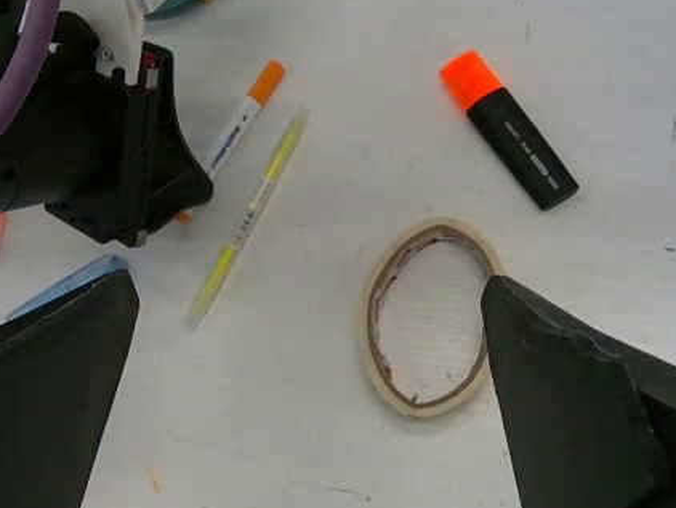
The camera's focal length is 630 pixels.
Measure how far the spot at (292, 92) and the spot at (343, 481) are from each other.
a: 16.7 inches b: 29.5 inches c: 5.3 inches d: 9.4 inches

d

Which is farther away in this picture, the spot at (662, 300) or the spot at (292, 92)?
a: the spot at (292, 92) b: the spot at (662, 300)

a

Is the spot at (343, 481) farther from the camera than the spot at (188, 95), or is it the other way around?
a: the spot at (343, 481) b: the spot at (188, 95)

b

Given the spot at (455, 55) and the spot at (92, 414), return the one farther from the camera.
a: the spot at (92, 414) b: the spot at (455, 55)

b

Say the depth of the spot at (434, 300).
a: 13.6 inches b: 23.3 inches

a

